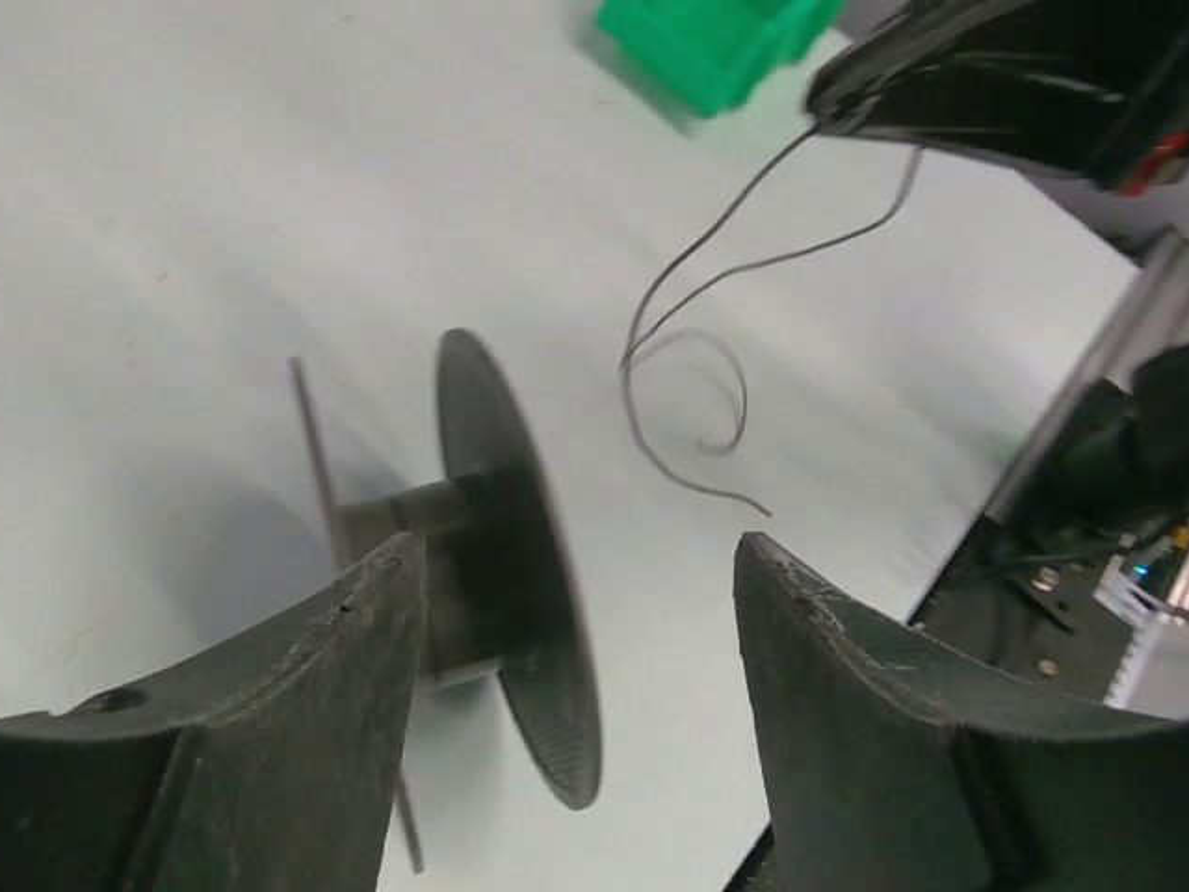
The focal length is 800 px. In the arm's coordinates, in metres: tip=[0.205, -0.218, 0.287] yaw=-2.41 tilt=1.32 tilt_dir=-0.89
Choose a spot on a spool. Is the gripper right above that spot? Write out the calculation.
Spool: at (504, 627)
Where the gripper would land: (471, 722)
Error right in the image ~ 0.002 m
Error up in the image ~ 0.019 m
Image right, in the arm's axes = (cos(yaw), sin(yaw)) = (cos(-2.41), sin(-2.41)) = (-0.744, -0.668)
Image up, in the arm's axes = (-sin(yaw), cos(yaw)) = (0.668, -0.744)
Move = error right * image right + error up * image up = 0.002 * (-0.744, -0.668) + 0.019 * (0.668, -0.744) = (0.011, -0.015) m
Target = tip + move = (0.205, -0.218) + (0.011, -0.015) = (0.216, -0.233) m
Distance to move = sqrt(0.011**2 + (-0.015)**2) = 0.019 m
Lined up (within 0.02 m)? 0.019 < 0.02, so yes
